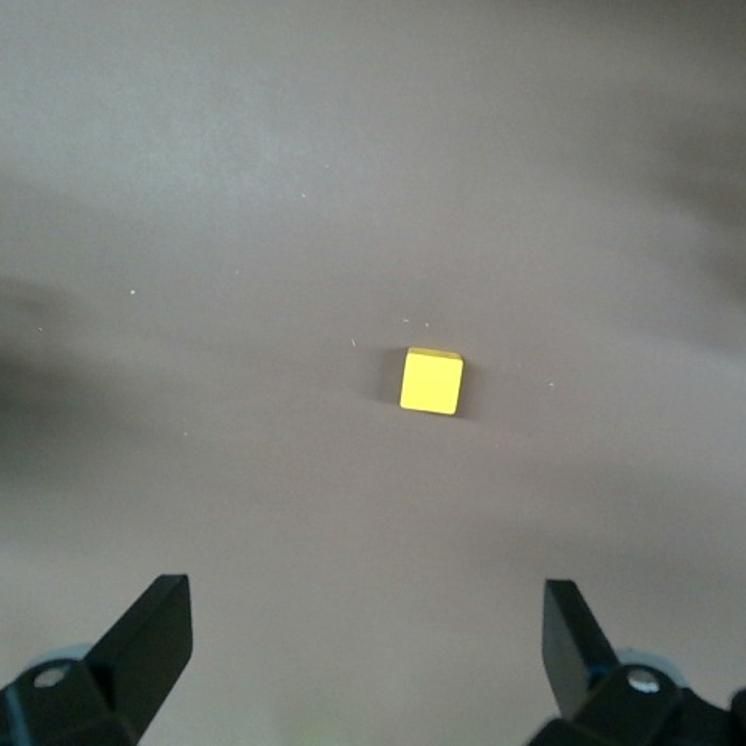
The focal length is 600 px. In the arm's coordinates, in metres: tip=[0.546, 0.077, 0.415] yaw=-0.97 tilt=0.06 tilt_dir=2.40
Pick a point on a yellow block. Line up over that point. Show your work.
Yellow block: pixel (431, 381)
Spot straight below the gripper: (421, 388)
Error right in the image ≈ 0.009 m
Error up in the image ≈ 0.006 m
Image right, in the arm's axes = (cos(yaw), sin(yaw)) = (cos(-0.97), sin(-0.97)) = (0.565, -0.825)
Image up, in the arm's axes = (-sin(yaw), cos(yaw)) = (0.825, 0.565)
Move = error right × image right + error up × image up = 0.009 × (0.565, -0.825) + 0.006 × (0.825, 0.565) = (0.010, -0.004) m
Goal = tip + move = (0.546, 0.077) + (0.010, -0.004) = (0.556, 0.073) m
Distance to move = √(0.010² + (-0.004)²) = 0.011 m
Already lined up (within 0.02 m)? 0.011 < 0.02, so yes
